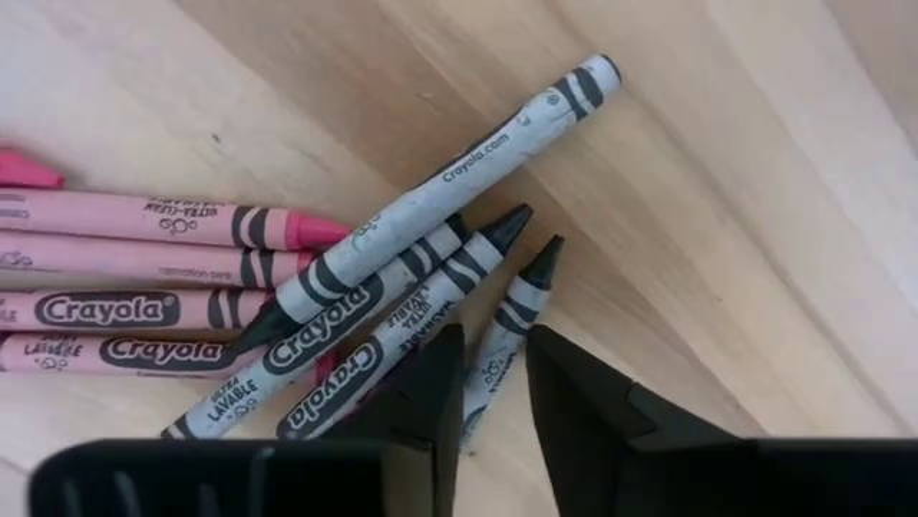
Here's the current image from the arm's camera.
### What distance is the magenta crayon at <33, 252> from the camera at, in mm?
83 mm

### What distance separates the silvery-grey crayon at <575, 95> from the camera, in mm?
86 mm

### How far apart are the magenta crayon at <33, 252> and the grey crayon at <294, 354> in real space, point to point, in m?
0.050 m

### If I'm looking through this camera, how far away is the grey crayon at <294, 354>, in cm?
8.7 cm

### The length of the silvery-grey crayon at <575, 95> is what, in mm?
88 mm

